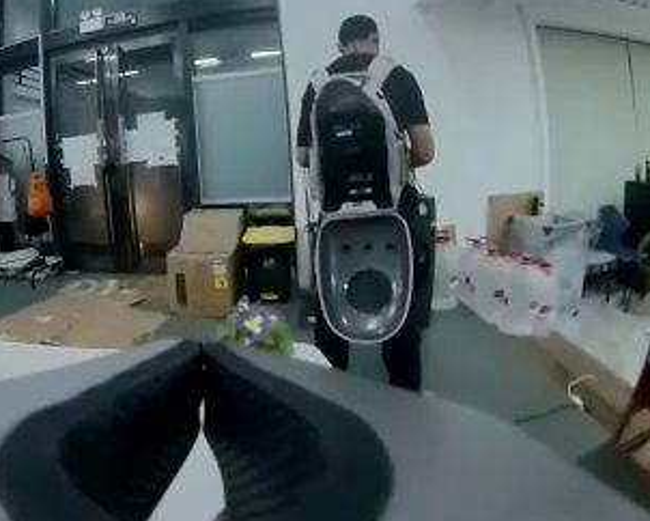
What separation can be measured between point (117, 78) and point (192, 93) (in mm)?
826

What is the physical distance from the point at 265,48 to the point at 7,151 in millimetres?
2969

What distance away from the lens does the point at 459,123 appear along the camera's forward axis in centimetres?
265.6

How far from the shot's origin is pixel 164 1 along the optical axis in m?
2.198

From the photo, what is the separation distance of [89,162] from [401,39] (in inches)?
125.59

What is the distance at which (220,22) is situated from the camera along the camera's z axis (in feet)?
7.814

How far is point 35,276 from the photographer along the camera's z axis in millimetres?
2388

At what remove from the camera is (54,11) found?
1974 mm

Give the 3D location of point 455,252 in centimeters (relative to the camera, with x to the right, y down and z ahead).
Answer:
(96.4, -3.4, 251.9)

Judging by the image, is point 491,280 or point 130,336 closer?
point 130,336

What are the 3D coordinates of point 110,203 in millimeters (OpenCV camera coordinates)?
(-2105, -506, 2718)

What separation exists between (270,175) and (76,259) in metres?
2.329

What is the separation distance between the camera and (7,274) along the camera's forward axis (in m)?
2.350

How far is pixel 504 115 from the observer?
268.8 centimetres

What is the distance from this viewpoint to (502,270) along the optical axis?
2300 millimetres

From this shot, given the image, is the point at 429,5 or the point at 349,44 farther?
the point at 429,5

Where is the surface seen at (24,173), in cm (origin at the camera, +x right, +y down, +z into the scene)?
(-308.1, -79.0, 232.5)

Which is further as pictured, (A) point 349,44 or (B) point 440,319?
(B) point 440,319

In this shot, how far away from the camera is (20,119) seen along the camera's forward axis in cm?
226.9

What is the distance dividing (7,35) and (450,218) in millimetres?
5242

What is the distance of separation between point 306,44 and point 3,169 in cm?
331.2
